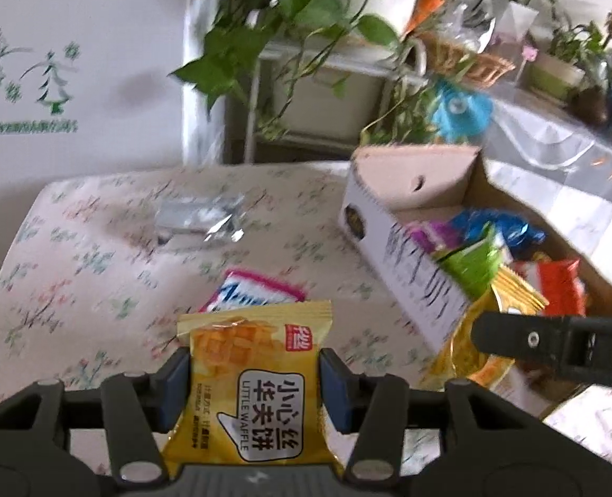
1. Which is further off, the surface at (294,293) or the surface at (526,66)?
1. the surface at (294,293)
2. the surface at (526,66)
2
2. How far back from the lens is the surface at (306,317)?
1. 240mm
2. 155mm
2
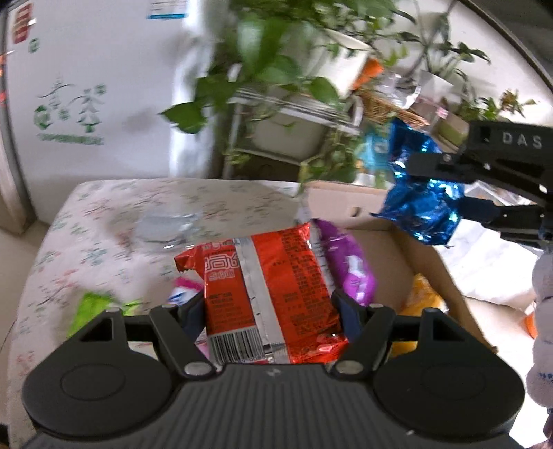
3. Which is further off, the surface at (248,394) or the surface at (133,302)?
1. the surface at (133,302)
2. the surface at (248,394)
1
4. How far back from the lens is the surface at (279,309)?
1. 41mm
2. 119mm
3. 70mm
2
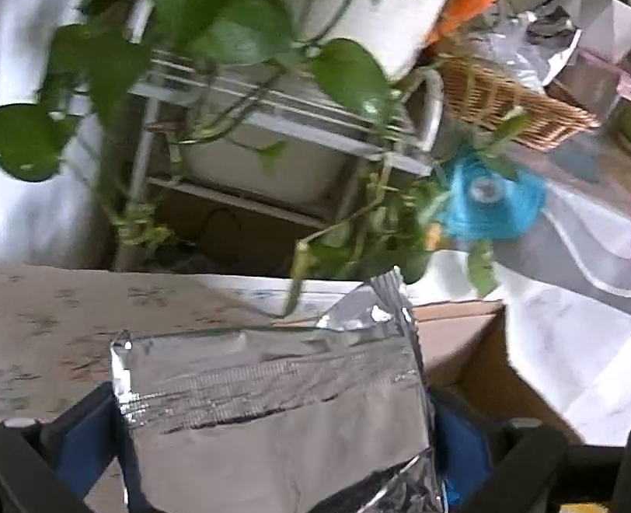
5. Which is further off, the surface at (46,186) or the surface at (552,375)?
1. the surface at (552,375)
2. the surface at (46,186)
1
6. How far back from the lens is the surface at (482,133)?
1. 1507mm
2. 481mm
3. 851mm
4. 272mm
2
